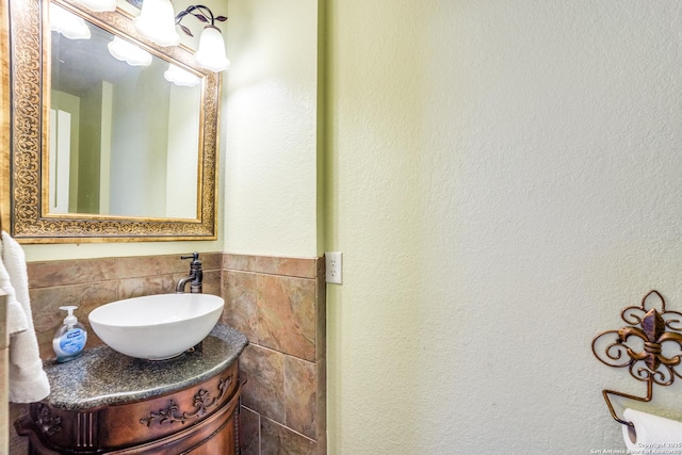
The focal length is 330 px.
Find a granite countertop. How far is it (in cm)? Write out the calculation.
Pixel: (139, 373)
Edges: (51, 390), (247, 343)
Apparent size = √((247 - 51)² + (390 - 343)²) = 202 px
Physical size ≈ 60.1 cm
Depth = focal length × physical size / apparent size = 330 × 60.1 / 202 = 98.2 cm
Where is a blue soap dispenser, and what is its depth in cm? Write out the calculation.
Pixel: (69, 337)
Edges: (65, 361), (74, 307)
Apparent size = √((74 - 65)² + (361 - 307)²) = 55 px
Physical size ≈ 17.5 cm
Depth = focal length × physical size / apparent size = 330 × 17.5 / 55 = 105.0 cm
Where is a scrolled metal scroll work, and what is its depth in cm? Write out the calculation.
Pixel: (188, 416)
Edges: (143, 424), (231, 383)
Apparent size = √((231 - 143)² + (424 - 383)²) = 97 px
Physical size ≈ 29.0 cm
Depth = focal length × physical size / apparent size = 330 × 29.0 / 97 = 98.7 cm
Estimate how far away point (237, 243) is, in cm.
154.2
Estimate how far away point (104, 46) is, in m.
1.227
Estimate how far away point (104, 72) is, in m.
1.229
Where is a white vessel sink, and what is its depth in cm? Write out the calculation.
Pixel: (157, 323)
Edges: (93, 329), (220, 315)
Apparent size = √((220 - 93)² + (329 - 315)²) = 128 px
Physical size ≈ 39.1 cm
Depth = focal length × physical size / apparent size = 330 × 39.1 / 128 = 100.8 cm
